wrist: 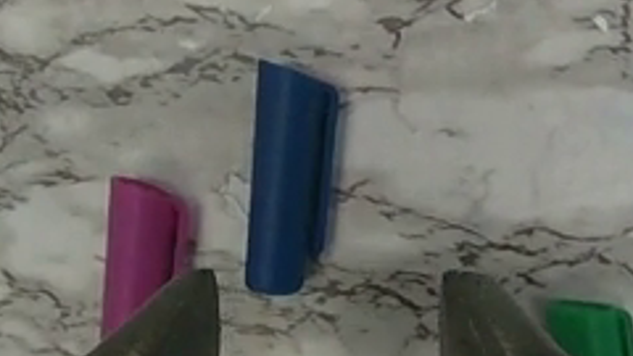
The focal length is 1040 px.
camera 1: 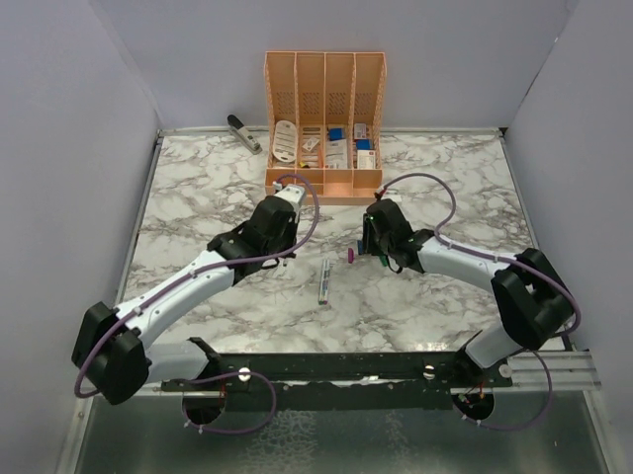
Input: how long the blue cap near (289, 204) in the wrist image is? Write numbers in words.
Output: Four centimetres
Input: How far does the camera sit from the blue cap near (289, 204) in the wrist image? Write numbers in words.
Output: Eighteen centimetres
